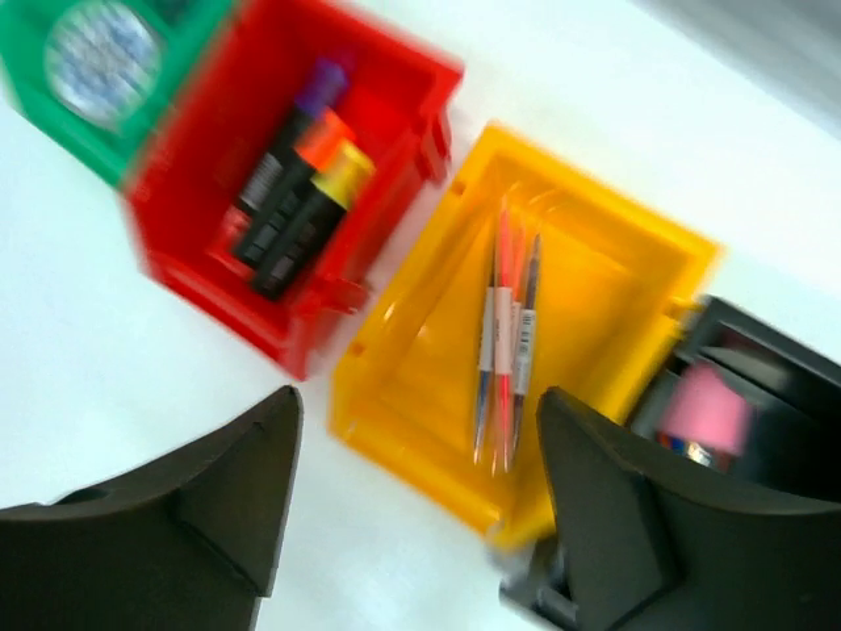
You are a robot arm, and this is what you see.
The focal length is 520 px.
- Before grasping the red bin located at 200,158, should you move the gripper right? Answer in JSON.
- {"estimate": false}
- What direction, left or right, puts the gripper in line with the yellow bin located at 623,270? Answer in JSON.
- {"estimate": "right"}
- Please estimate how far the red bin located at 200,158 lies ahead of the gripper tips along its pointing axis. Give it in inches. Answer in JSON.
- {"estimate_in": 6.9}
